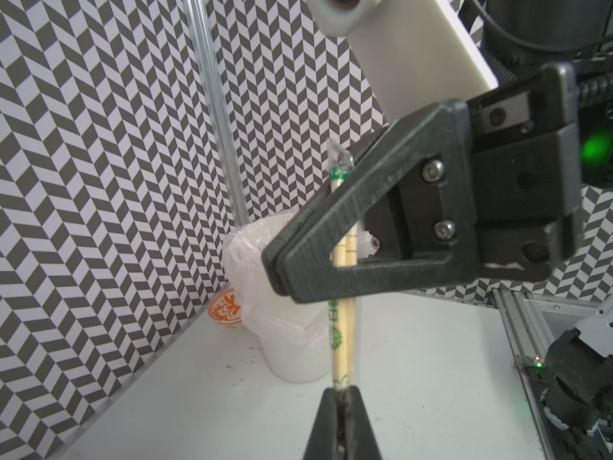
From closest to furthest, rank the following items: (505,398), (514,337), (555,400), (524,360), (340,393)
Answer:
1. (340,393)
2. (555,400)
3. (505,398)
4. (524,360)
5. (514,337)

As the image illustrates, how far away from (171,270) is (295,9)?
0.554 metres

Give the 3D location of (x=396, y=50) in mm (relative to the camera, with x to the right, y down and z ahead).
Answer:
(39, -71, 113)

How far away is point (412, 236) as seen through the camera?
10.9cm

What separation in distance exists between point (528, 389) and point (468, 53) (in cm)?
53.7

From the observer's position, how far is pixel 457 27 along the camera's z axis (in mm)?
98

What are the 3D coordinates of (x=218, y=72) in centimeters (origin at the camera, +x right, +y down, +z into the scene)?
(-19.2, -32.9, 63.5)

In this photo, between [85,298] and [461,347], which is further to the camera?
[461,347]

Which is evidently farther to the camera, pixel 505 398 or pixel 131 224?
pixel 131 224

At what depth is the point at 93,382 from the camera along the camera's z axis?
462 mm

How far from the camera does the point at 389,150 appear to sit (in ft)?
0.296

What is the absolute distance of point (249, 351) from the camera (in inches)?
20.56

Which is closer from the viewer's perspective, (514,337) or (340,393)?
(340,393)

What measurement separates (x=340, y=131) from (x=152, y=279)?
0.491 metres

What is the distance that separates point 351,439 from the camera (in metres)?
0.064

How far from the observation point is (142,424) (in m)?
0.432

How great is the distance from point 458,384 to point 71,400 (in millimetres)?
646

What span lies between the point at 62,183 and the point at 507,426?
0.750 metres

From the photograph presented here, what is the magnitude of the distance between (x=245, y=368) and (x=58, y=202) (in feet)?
1.241

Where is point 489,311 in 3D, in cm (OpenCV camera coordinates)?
(42.5, 17.7, 56.2)

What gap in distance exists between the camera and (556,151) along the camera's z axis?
0.081 meters

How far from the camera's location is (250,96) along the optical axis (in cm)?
63.2

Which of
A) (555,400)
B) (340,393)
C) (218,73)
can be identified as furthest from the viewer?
(218,73)
